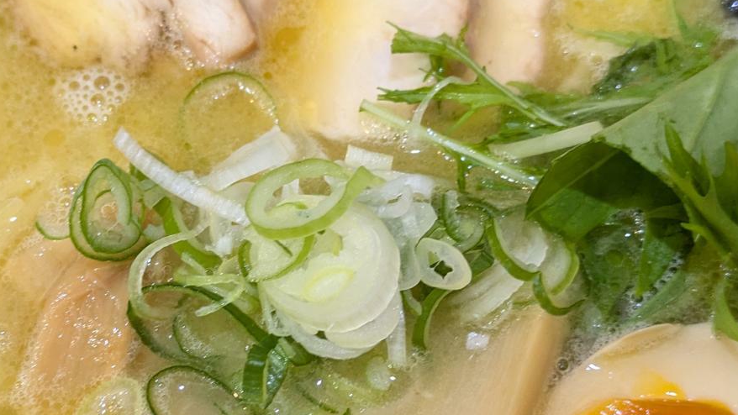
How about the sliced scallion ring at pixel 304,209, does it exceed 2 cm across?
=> No
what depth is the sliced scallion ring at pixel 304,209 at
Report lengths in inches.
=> Around 6.2 in.
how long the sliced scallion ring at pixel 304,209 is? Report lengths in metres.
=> Estimated 0.017 m.
